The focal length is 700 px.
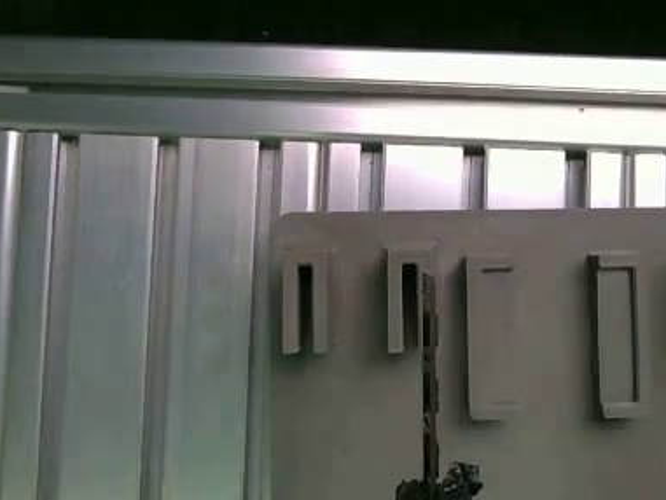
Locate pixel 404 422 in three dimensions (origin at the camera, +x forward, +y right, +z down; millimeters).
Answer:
(259, 27, 64)

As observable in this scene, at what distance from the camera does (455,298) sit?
0.839 feet

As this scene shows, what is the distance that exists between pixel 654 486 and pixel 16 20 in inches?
45.06

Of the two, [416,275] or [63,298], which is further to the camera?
[63,298]

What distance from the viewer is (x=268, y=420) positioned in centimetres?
26.6

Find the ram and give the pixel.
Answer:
(427,366)

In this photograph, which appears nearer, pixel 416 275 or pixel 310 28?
pixel 416 275

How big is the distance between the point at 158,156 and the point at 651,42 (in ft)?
3.240

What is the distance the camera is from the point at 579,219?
0.831ft

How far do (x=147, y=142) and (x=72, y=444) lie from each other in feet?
0.390

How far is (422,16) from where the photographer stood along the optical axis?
3.458 ft

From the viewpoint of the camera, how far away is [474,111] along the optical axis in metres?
0.262

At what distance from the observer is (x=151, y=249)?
0.271 m

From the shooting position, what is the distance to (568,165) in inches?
10.29

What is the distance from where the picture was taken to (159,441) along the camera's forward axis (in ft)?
0.890

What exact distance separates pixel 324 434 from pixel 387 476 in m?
0.028

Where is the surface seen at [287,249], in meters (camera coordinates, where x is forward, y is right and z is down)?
(0.263, -0.017, -0.001)

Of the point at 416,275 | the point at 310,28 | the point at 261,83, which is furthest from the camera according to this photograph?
the point at 310,28
